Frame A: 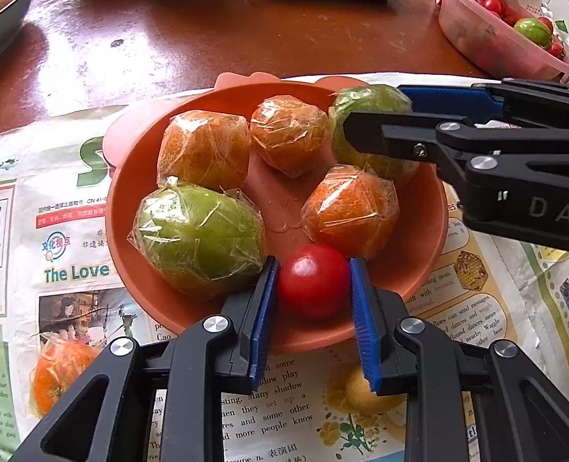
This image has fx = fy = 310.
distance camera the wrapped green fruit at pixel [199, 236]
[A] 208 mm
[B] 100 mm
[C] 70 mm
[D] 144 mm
[B] 100 mm
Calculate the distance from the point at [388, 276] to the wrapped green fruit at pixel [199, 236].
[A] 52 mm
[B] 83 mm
[B] 83 mm
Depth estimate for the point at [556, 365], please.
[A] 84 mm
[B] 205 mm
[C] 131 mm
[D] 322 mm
[C] 131 mm
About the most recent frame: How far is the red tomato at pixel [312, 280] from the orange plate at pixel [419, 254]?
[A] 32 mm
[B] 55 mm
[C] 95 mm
[B] 55 mm
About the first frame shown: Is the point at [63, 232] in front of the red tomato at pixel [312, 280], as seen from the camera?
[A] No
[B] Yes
[A] No
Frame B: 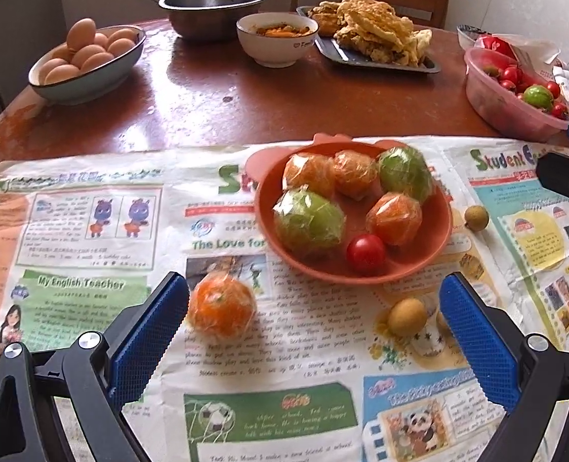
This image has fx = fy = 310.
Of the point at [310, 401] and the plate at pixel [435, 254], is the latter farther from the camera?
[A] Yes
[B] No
[A] Yes
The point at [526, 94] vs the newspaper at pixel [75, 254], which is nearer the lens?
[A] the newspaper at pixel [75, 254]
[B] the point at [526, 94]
[A] the newspaper at pixel [75, 254]
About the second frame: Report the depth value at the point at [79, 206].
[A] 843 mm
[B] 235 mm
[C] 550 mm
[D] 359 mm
[B] 235 mm
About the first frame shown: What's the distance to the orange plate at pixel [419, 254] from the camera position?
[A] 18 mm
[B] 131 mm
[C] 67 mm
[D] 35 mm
[B] 131 mm
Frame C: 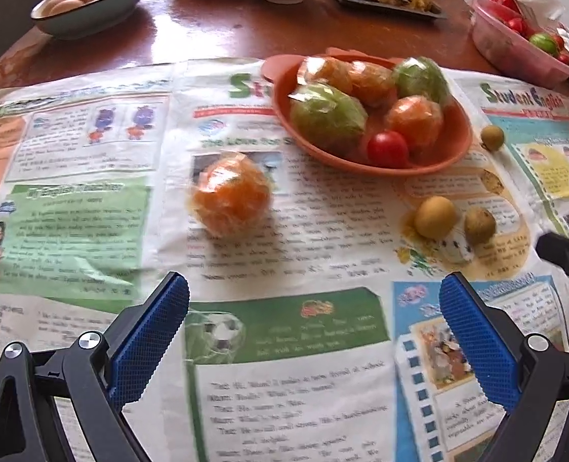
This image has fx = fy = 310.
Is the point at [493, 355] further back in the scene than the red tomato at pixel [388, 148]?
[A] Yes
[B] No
[B] No
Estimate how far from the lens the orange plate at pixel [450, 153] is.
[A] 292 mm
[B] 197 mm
[B] 197 mm
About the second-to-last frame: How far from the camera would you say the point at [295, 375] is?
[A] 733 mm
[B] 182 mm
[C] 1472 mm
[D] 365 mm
[B] 182 mm
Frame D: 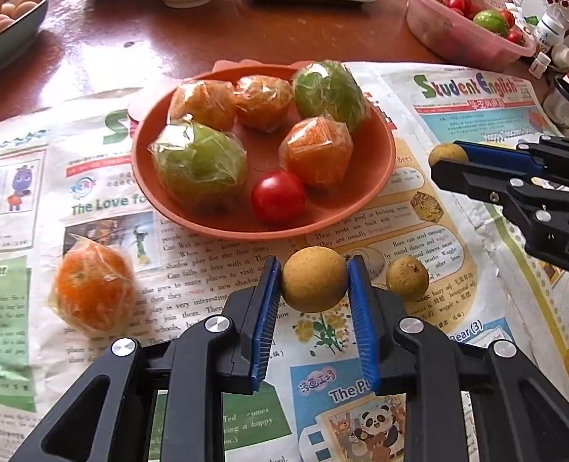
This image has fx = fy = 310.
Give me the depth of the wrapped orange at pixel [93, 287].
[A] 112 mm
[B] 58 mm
[A] 112 mm
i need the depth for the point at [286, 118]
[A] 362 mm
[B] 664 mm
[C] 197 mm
[C] 197 mm
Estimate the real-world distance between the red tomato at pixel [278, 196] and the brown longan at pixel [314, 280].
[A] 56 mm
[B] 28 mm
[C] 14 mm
[A] 56 mm
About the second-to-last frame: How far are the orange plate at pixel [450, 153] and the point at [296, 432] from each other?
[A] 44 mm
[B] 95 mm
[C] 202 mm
[C] 202 mm
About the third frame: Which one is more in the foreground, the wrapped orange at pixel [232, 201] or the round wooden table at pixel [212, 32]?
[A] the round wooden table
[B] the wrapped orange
[B] the wrapped orange
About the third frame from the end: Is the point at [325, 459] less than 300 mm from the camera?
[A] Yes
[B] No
[A] Yes
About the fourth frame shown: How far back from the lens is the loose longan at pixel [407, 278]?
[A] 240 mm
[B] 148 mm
[B] 148 mm
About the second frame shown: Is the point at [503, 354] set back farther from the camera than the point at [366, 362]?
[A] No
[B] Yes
[A] No
